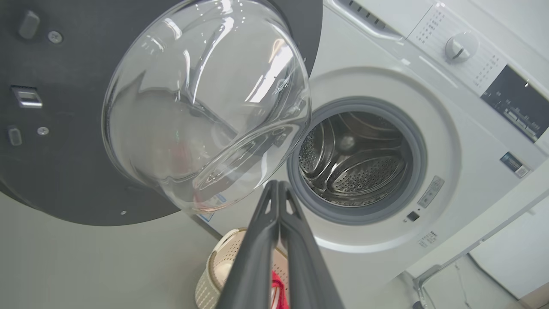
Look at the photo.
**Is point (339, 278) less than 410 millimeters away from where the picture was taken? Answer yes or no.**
No

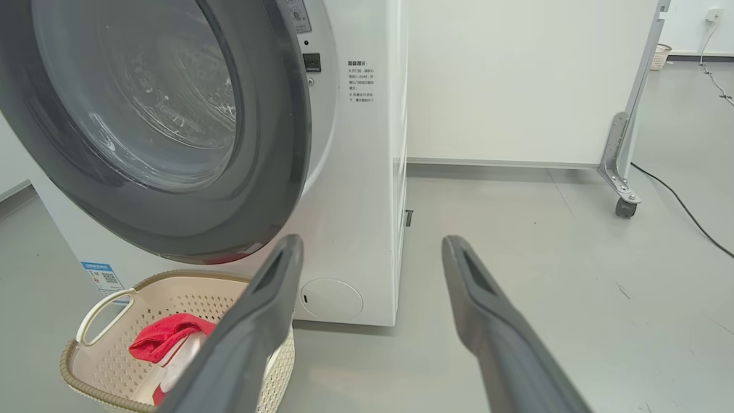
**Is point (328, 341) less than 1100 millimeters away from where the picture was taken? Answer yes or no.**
Yes

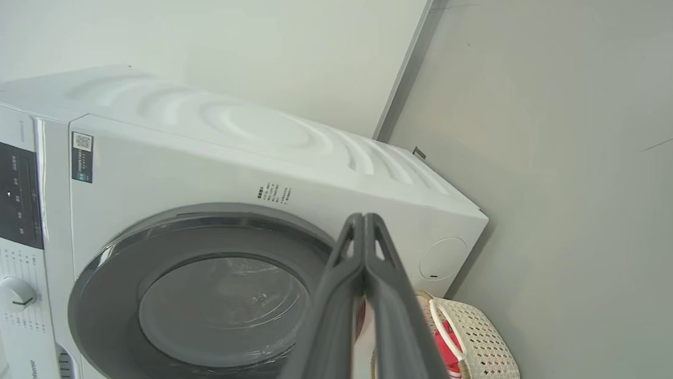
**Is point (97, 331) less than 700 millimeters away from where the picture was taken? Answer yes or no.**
Yes

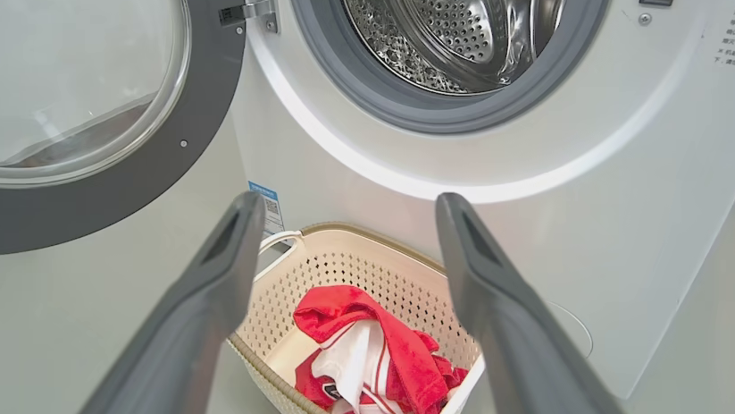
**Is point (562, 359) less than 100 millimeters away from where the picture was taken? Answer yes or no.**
Yes

